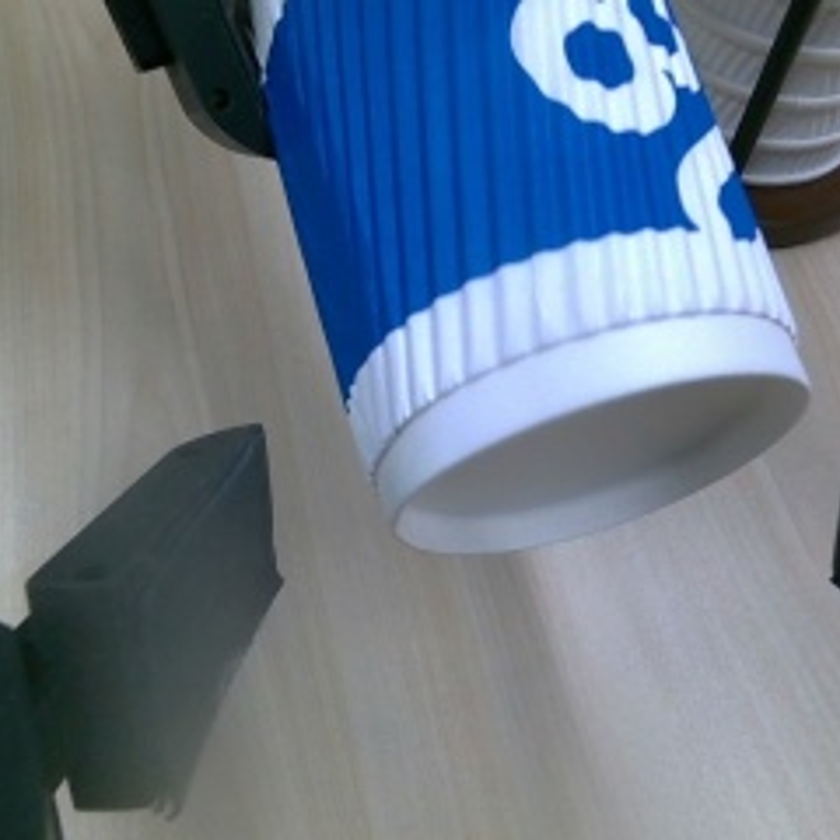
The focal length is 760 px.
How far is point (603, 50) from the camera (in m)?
0.087
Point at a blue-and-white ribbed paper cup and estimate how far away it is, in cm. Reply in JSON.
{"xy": [558, 323], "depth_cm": 7.9}
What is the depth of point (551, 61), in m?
0.085
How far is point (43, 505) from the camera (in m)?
0.194
